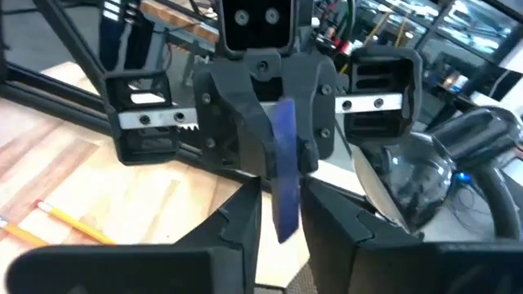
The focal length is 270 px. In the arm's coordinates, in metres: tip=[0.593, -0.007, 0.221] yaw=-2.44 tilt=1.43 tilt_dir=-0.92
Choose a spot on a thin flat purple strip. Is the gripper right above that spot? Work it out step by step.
Thin flat purple strip: at (284, 184)
Where the gripper would land: (285, 189)
Offset right in the picture ≈ -0.007 m
Offset up in the picture ≈ -0.016 m
Picture right, in the arm's axes = (cos(yaw), sin(yaw)) = (cos(-2.44), sin(-2.44)) = (-0.764, -0.645)
Picture up, in the arm's axes = (-sin(yaw), cos(yaw)) = (0.645, -0.764)
Move = offset right × picture right + offset up × picture up = -0.007 × (-0.764, -0.645) + (-0.016) × (0.645, -0.764) = (-0.005, 0.017) m
Target = tip + move = (0.593, -0.007) + (-0.005, 0.017) = (0.588, 0.010) m
Distance to move = √((-0.005)² + 0.017²) = 0.018 m
Lined up (within 0.02 m)? 0.018 < 0.02, so yes
